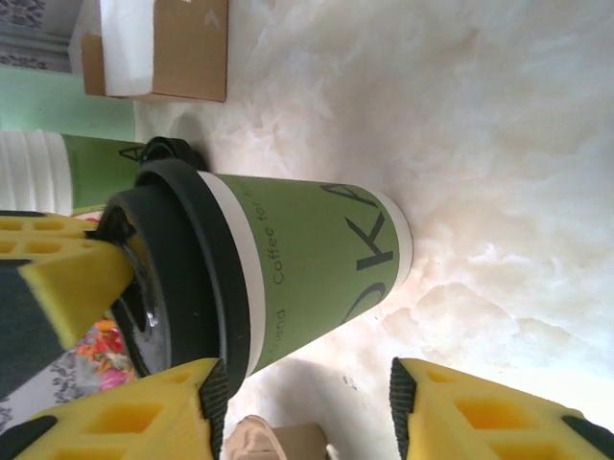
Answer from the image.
### Give me the range from the camera to the point at (581, 254). I need it in centimetres. Leave out the unit.
13.3

### Give me the range from the camera to the point at (59, 76). I need it in centimetres. Leave out the unit.
42.7

### Give me the range from the camera to the cup near (307, 260). I need it in centimetres. Leave out the unit.
12.9

### Give me the range from the camera to the point at (145, 106). I need it in centimetres. Leave out the unit.
43.8

### Give me the range from the camera to the point at (18, 203). I need it in centimetres. Leave out the unit.
32.2

### Give me the range from the camera to the point at (125, 50). I need it in centimetres. Leave out the unit.
35.2

### The cup near (307, 260) from the point at (593, 146), distance in centimetres? Leave out the unit.
10.4

### From this vantage point, how far off is the point at (136, 250) in centimetres? Leave out the unit.
12.6

